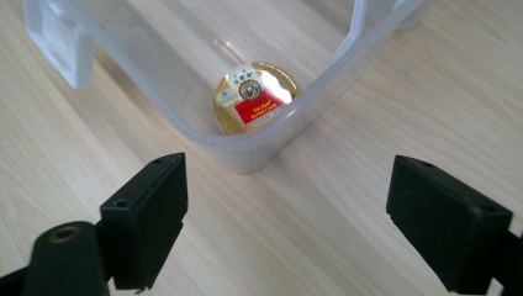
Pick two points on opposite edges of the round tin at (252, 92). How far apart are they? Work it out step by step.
Real size ≈ 6.6 cm
Edges: (219, 122), (280, 69)
Size in the image = √((280 − 219)² + (122 − 69)²) = 81 px
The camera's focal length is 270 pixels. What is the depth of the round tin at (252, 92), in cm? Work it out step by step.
Depth = focal length × real size ÷ size in the image = 270 × 6.6 ÷ 81 = 22.0 cm
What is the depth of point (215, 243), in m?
0.208
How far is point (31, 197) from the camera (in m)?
0.217
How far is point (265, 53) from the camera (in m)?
0.254
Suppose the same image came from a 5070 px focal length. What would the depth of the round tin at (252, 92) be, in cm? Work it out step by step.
Depth = focal length × real size ÷ size in the image = 5070 × 6.6 ÷ 81 = 413.1 cm
